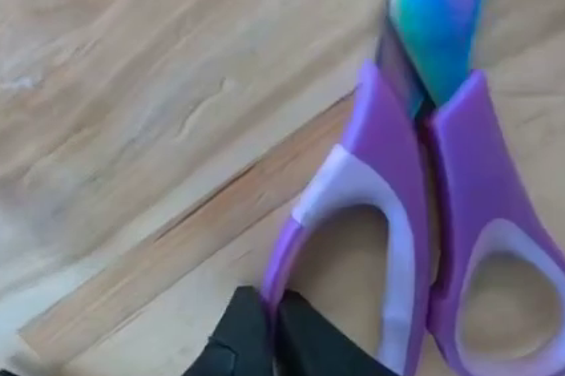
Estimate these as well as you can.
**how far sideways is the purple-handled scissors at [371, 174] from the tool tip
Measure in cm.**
Around 1.4 centimetres right.

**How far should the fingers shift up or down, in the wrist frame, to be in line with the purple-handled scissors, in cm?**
Jog 3.9 centimetres up.

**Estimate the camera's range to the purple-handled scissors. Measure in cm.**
Depth: 7.7 centimetres.

